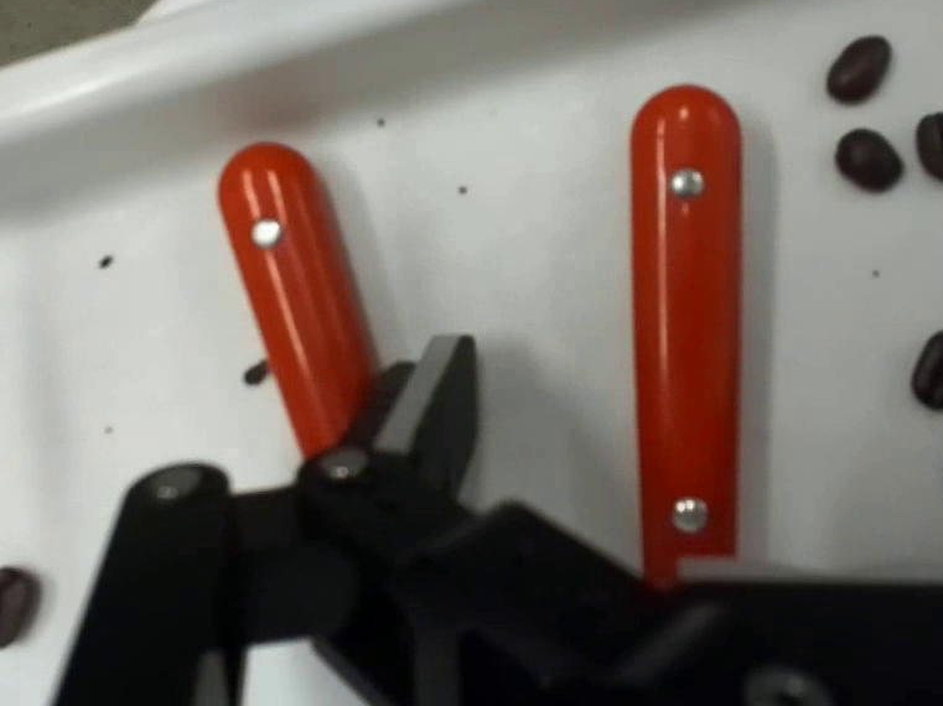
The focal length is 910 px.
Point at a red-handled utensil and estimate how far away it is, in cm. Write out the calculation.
Location: (687, 125)
Edges: (635, 336), (739, 336)
Size in the image = 739 - 635 = 104 px
Physical size ≈ 1.6 cm
Distance from the camera = focal length · physical size / size in the image = 910 · 1.6 / 104 = 14.0 cm
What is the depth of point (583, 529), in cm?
14.6
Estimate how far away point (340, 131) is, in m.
0.16
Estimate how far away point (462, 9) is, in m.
0.14
